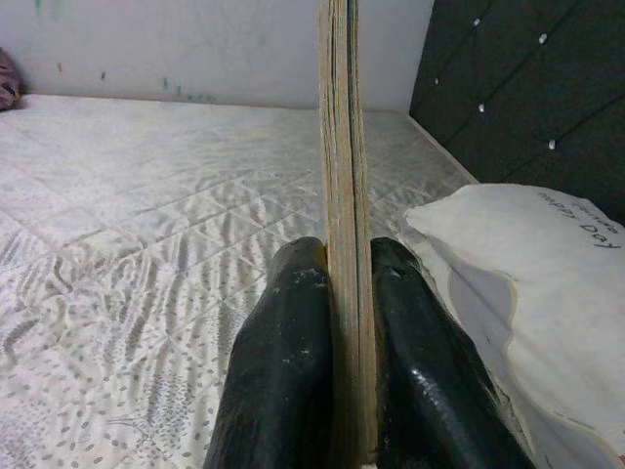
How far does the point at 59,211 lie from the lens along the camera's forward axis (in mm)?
730

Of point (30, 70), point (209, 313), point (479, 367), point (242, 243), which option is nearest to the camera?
point (479, 367)

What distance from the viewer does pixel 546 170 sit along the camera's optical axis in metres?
0.81

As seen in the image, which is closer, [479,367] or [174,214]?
[479,367]

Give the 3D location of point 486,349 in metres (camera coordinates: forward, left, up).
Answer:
(0.520, -0.225, -0.152)

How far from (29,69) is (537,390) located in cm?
148.4

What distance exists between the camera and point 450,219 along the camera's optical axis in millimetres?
648

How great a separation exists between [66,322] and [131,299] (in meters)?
0.08

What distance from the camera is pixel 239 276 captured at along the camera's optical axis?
639mm

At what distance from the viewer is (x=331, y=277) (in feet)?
0.24

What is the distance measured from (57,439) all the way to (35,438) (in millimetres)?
21

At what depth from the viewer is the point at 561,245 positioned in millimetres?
521

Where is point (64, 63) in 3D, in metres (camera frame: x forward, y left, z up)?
(1.190, 0.754, 0.511)

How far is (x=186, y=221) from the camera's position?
2.450ft

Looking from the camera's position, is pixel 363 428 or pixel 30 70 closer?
pixel 363 428

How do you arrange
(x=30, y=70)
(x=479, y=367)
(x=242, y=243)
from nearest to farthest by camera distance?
(x=479, y=367), (x=242, y=243), (x=30, y=70)

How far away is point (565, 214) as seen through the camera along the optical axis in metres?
0.58

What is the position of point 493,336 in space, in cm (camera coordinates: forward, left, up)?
(50.3, -22.6, -13.0)

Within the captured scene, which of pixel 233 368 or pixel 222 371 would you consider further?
pixel 222 371

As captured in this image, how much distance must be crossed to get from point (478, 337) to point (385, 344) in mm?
535

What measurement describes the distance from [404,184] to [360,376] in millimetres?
934

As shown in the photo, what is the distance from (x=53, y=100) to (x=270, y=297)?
1408 millimetres

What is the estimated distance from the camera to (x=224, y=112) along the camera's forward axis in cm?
124.0
